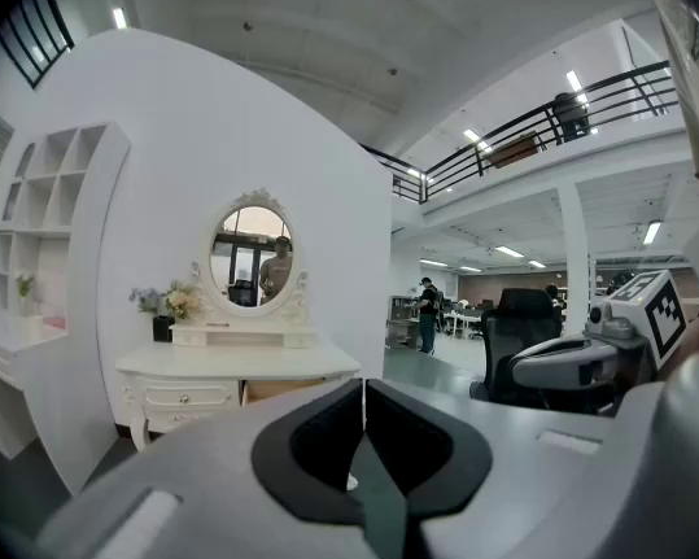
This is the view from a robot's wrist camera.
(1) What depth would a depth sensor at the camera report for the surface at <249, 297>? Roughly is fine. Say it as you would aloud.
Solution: One thousand sixty-nine millimetres.
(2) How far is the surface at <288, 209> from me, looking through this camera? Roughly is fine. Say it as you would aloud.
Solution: One thousand one hundred fifty-nine millimetres.
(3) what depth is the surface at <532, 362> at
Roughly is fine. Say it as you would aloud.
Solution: One hundred twenty-five millimetres.
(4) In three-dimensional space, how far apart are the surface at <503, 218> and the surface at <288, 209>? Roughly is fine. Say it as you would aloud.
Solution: Three thousand eight hundred fifty-six millimetres.
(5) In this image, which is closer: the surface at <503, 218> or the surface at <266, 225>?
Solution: The surface at <266, 225>.
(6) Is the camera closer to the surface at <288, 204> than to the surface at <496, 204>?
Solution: Yes.
